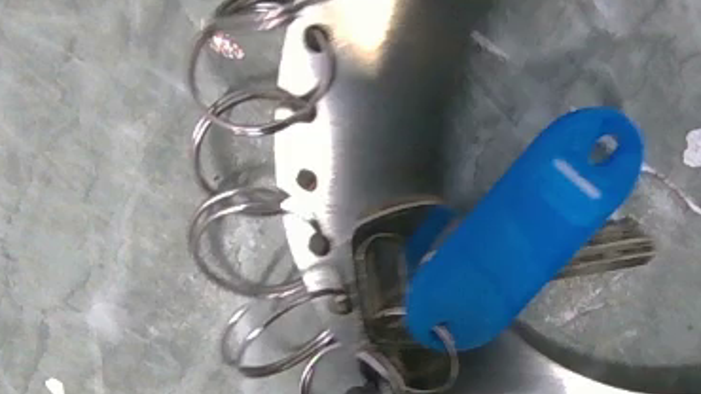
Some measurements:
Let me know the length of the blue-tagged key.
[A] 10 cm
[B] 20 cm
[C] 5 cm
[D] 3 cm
[C] 5 cm
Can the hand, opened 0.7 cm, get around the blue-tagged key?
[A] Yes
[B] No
[B] No
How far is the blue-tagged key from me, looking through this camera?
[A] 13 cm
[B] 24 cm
[A] 13 cm
